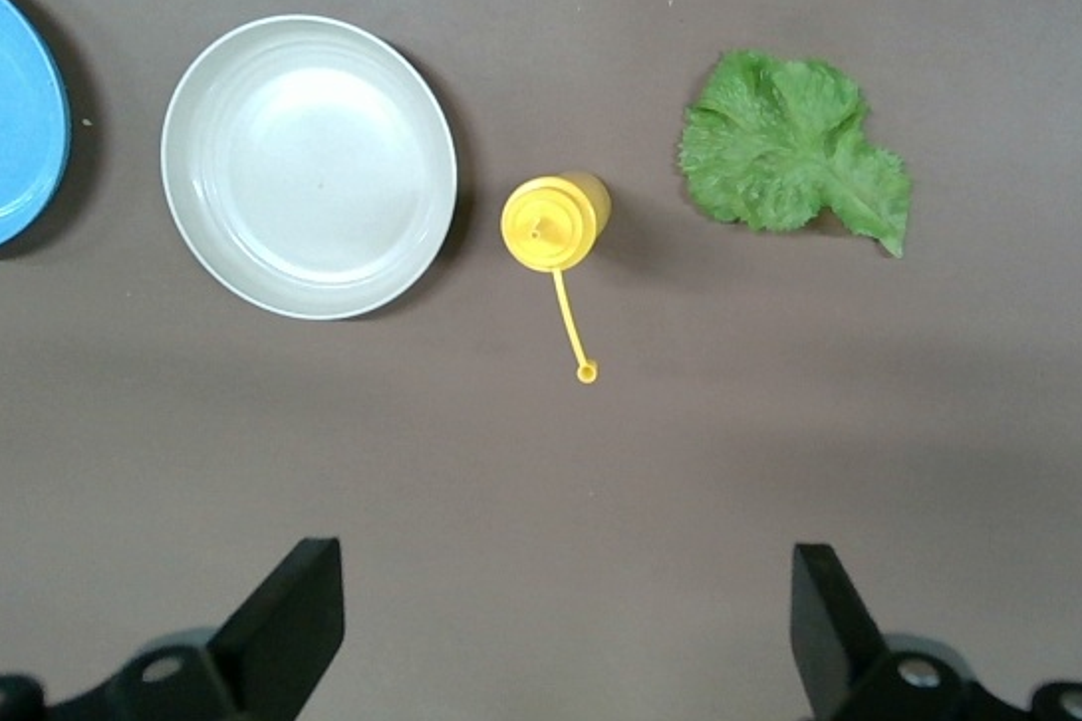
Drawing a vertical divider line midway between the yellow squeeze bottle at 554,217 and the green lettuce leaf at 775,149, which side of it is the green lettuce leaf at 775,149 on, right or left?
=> right
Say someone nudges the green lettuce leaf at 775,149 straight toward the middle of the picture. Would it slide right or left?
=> left
